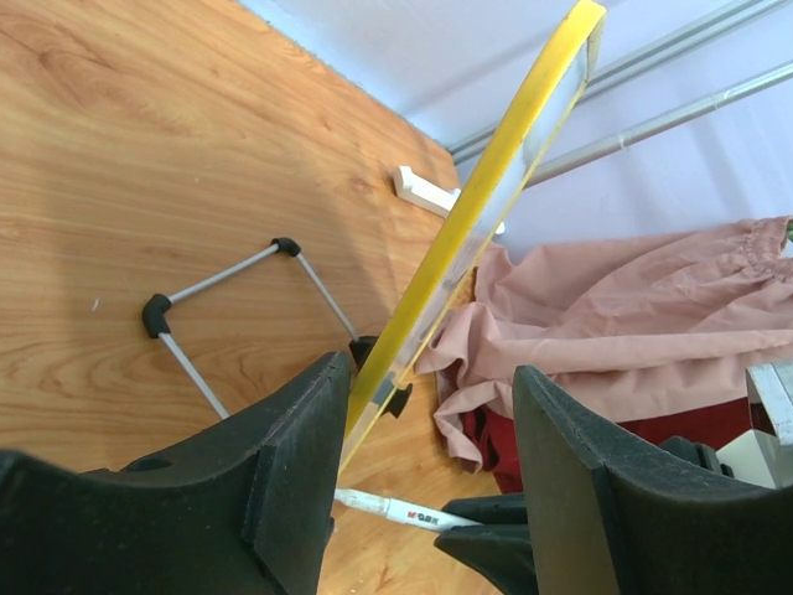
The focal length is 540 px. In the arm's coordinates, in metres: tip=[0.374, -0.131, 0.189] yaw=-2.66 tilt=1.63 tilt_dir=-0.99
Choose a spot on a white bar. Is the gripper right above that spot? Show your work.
White bar: pixel (165, 337)
Going straight down, the gripper lands at: (71, 514)
Error right in the picture ≈ -0.001 m
Error up in the picture ≈ 0.096 m
Picture right, in the arm's axes = (cos(yaw), sin(yaw)) = (cos(-2.66), sin(-2.66)) = (-0.886, -0.463)
Picture up, in the arm's axes = (-sin(yaw), cos(yaw)) = (0.463, -0.886)
Move = error right × picture right + error up × picture up = -0.001 × (-0.886, -0.463) + 0.096 × (0.463, -0.886) = (0.045, -0.085) m
Target = tip + move = (0.374, -0.131) + (0.045, -0.085) = (0.419, -0.216) m
Distance to move = √(0.045² + (-0.085)²) = 0.096 m
Lined up (within 0.02 m)? 0.096 ≥ 0.02, so no
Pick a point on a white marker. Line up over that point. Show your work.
White marker: pixel (405, 513)
Going straight down, the gripper lands at: (71, 514)
Error right in the picture ≈ 0.102 m
Error up in the picture ≈ 0.019 m
Picture right, in the arm's axes = (cos(yaw), sin(yaw)) = (cos(-2.66), sin(-2.66)) = (-0.886, -0.463)
Picture up, in the arm's axes = (-sin(yaw), cos(yaw)) = (0.463, -0.886)
Move = error right × picture right + error up × picture up = 0.102 × (-0.886, -0.463) + 0.019 × (0.463, -0.886) = (-0.082, -0.064) m
Target = tip + move = (0.374, -0.131) + (-0.082, -0.064) = (0.292, -0.195) m
Distance to move = √((-0.082)² + (-0.064)²) = 0.104 m
Lined up before the move (within 0.02 m)? 0.104 ≥ 0.02, so no
